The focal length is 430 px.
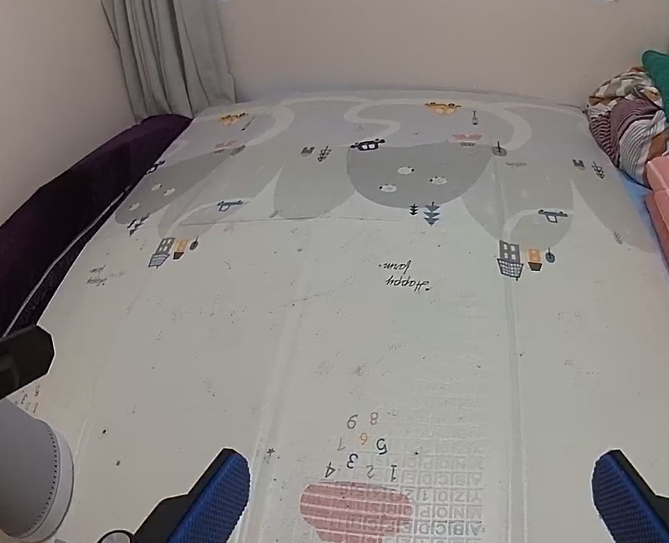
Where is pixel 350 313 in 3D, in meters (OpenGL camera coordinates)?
(0.030, -0.077, -0.799)

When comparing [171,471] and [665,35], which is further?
[665,35]

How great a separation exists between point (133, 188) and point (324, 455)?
118.9cm

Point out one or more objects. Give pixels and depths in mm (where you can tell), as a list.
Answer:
- mat (353, 320): 784 mm
- bin (19, 478)

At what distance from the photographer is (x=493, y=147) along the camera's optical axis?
3.875 feet

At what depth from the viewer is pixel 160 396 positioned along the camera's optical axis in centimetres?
73.8

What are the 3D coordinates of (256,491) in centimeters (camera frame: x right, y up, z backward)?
(-13.2, -32.5, -58.6)

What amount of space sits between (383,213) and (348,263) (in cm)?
17.5

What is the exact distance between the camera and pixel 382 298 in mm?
812

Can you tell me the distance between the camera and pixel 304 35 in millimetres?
1526

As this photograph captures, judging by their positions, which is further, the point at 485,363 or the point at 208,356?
the point at 208,356

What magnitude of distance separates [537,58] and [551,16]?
0.610 feet

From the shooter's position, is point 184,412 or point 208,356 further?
point 208,356

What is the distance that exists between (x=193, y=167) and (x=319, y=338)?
0.871 meters

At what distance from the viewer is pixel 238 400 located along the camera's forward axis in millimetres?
705

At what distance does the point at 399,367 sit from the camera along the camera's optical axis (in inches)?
27.67

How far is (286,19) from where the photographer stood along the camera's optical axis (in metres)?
1.493

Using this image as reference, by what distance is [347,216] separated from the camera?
100.0 cm
